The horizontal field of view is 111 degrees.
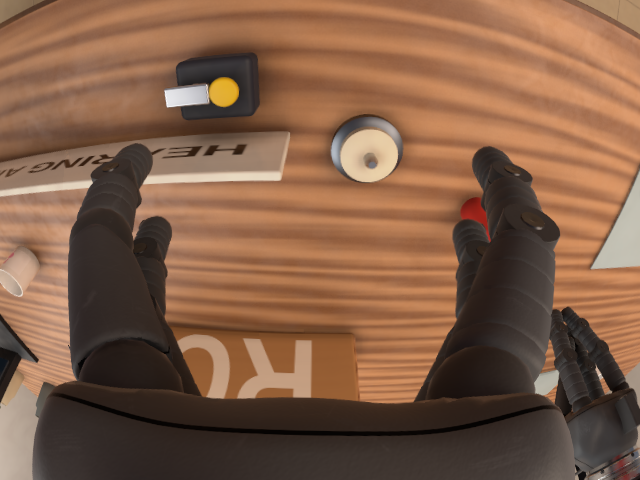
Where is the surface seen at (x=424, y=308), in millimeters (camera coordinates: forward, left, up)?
(692, -230, -151)

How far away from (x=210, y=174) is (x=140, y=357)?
1.064ft

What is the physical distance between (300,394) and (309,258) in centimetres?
27.4

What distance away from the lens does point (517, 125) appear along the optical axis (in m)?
0.432

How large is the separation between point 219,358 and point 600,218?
895 millimetres

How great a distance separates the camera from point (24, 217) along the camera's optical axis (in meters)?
0.528

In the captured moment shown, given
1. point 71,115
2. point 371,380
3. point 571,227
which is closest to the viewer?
point 71,115

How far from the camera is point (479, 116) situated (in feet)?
1.406

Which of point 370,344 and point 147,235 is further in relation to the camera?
point 370,344

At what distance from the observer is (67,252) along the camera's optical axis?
0.591 m

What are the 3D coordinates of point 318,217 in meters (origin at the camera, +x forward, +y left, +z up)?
(0.543, 0.002, 0.037)

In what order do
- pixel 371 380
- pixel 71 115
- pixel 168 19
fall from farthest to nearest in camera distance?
pixel 371 380 → pixel 71 115 → pixel 168 19

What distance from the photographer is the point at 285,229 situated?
0.557 metres

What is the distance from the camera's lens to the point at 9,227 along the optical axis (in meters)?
0.544

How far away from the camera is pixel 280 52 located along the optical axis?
0.380 m

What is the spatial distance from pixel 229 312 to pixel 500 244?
27.16 inches

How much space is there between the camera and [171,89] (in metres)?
0.336

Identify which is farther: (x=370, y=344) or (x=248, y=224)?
(x=370, y=344)

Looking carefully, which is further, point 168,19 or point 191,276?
point 191,276

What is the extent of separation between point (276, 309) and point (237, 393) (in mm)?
197

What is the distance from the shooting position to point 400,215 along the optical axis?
540mm

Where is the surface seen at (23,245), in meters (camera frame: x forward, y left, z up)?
(0.578, 0.726, -0.013)

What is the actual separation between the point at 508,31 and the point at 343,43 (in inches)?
9.37
